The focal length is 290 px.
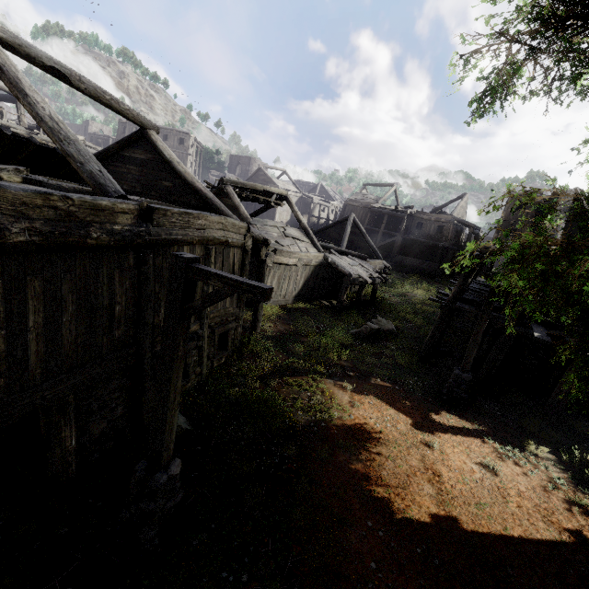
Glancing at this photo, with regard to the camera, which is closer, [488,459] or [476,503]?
[476,503]

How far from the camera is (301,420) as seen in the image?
8523 millimetres

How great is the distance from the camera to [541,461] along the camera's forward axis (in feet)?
28.7

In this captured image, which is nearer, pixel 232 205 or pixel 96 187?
pixel 96 187

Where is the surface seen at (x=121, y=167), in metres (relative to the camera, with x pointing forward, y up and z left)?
(11.12, 4.78, 6.55)

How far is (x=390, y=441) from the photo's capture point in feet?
27.8

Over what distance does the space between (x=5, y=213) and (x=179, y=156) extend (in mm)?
46957

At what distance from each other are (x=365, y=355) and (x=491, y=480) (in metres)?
6.23

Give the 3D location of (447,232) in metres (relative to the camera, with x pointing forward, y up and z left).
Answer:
(34.06, 7.19, -17.72)

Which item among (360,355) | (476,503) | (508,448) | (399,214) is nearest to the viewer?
(476,503)

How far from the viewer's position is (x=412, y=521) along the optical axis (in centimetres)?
626

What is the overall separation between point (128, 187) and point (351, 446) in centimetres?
1168

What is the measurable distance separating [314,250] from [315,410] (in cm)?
1167

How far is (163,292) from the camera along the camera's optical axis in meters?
6.77

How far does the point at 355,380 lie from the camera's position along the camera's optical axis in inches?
443

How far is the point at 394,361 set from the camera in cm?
1354

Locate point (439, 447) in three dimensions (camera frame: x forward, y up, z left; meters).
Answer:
(8.58, -4.46, -4.22)

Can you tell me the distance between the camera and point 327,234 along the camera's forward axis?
2973 centimetres

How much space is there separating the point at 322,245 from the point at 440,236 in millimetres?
19504

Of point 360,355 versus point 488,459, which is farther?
point 360,355

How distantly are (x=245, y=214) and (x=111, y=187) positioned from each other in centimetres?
1113

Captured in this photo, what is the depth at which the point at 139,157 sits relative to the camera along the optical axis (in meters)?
10.9

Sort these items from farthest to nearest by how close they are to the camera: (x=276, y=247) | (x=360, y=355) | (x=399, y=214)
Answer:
(x=399, y=214) > (x=276, y=247) > (x=360, y=355)
